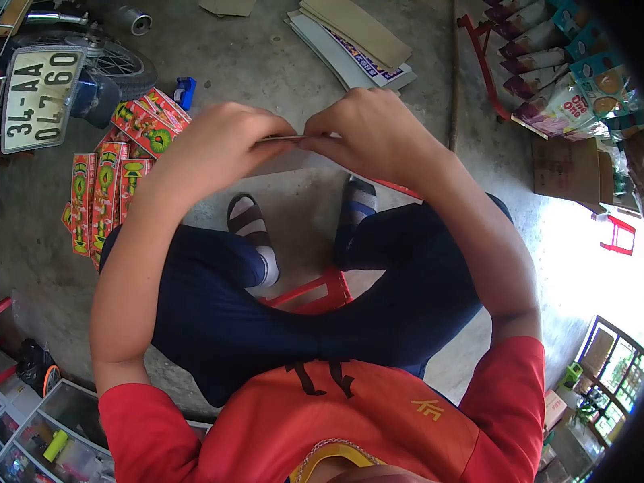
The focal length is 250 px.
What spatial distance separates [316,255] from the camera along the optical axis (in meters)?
0.74

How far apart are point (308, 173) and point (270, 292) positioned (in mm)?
371

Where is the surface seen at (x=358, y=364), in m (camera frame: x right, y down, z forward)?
(0.051, 0.160, 0.294)

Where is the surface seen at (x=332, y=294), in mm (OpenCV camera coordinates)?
(27, 133, 616)

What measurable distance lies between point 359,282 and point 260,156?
58.8 centimetres

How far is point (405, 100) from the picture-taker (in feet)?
2.19

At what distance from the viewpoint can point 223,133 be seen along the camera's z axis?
0.17 metres

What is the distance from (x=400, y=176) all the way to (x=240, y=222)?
542 mm

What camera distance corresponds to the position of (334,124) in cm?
19.5

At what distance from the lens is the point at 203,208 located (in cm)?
65.7

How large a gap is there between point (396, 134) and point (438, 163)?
43 mm

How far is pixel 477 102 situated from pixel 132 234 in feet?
3.42

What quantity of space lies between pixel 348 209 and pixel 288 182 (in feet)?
0.59

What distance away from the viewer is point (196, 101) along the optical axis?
22.54 inches

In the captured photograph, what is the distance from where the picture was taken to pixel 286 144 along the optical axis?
0.25 meters

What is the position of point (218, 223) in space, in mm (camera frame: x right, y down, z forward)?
(-293, -51, 661)

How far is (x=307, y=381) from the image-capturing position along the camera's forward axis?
288mm

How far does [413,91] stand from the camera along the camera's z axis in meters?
0.66
